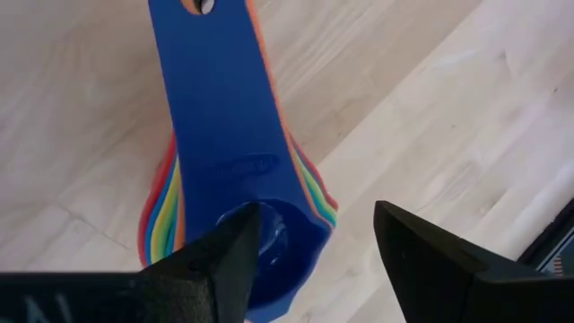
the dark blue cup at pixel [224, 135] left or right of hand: Left
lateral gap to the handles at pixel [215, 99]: Left by 3.3 centimetres
